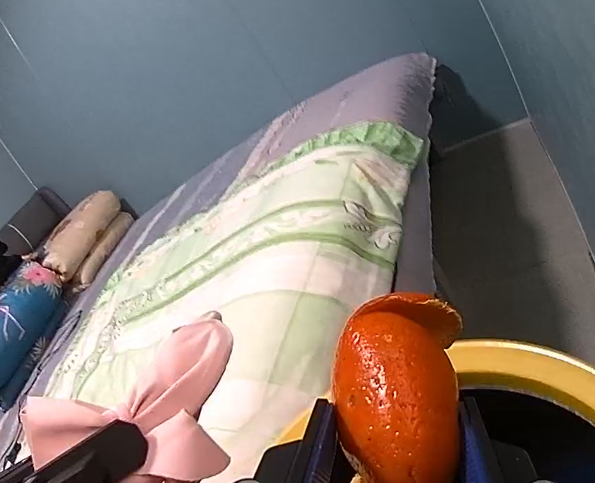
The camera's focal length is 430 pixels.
Check: pixel [139, 84] nearer than 10 ft to camera? -> yes
Which is farther out, pixel [197, 391] or pixel [318, 19]? -> That's pixel [318, 19].
How far away from the viewer does pixel [481, 123] sit? -> Roughly 5.2 ft from the viewpoint.
Distance from camera to pixel [109, 3] minus distance to pixel [441, 367]: what is it? -> Pixel [109, 3] is 5.1 ft farther back.
How far away from the viewer does pixel [352, 111] sit? -> 3.6 ft or so.
What distance is there between pixel [318, 19] and pixel [197, 391]? -> They're about 5.5 ft apart.
